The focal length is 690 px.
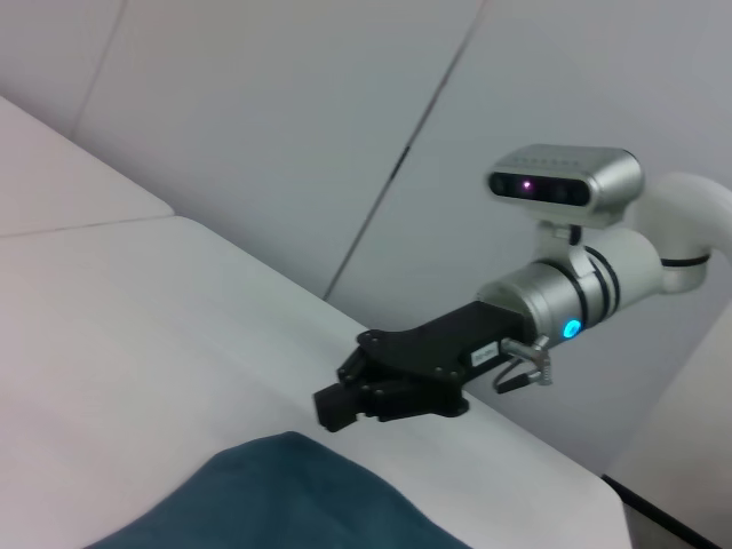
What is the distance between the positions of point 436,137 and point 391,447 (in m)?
0.36

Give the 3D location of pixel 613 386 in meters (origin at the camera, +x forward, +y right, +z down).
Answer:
(0.777, 0.282, 0.119)

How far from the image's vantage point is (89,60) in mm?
879

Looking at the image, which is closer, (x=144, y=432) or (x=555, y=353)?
(x=144, y=432)

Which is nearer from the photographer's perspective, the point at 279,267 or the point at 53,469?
the point at 53,469

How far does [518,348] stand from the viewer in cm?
44.9

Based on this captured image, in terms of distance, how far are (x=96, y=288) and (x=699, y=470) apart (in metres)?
2.60

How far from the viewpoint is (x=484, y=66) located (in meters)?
0.75

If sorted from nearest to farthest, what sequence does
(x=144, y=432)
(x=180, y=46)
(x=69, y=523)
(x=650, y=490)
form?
(x=69, y=523), (x=144, y=432), (x=180, y=46), (x=650, y=490)

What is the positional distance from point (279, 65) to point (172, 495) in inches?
22.12

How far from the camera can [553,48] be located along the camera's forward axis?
2.387ft

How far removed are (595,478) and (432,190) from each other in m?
0.36

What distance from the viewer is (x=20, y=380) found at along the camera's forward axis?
42.0 cm

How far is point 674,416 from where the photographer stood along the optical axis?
8.441ft

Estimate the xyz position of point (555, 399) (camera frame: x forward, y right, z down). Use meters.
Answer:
(0.798, 0.224, 0.138)

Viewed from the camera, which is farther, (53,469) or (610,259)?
(610,259)

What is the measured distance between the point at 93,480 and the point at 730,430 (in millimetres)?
2653

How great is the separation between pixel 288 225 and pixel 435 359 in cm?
46.1

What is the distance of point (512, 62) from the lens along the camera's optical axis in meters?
0.74

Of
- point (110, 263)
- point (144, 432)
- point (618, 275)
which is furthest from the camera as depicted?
point (110, 263)

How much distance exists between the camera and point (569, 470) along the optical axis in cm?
72.7

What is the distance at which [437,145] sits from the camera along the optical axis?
0.78m

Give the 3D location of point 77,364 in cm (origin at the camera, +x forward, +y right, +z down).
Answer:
(46.4, -18.6, 5.6)
